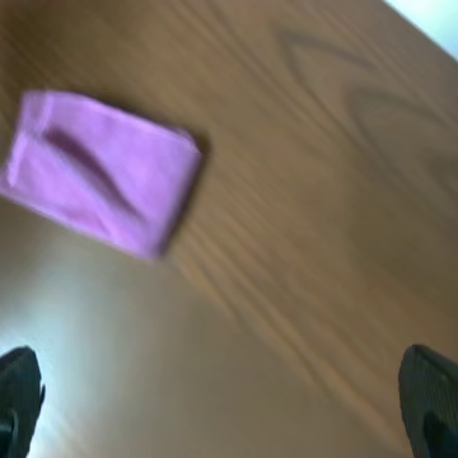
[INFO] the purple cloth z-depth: 36 centimetres
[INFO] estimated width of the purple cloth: 14 centimetres
